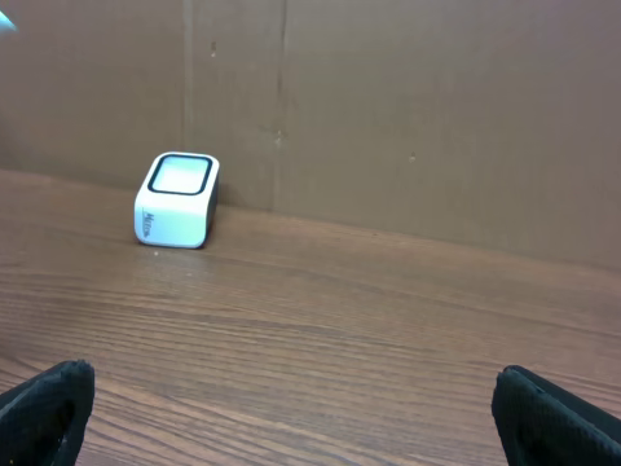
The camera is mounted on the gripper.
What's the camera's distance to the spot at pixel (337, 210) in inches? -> 24.7 inches.
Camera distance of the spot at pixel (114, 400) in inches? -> 11.9 inches.
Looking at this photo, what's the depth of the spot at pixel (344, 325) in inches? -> 16.2 inches.
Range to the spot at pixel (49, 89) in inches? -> 25.6 inches.
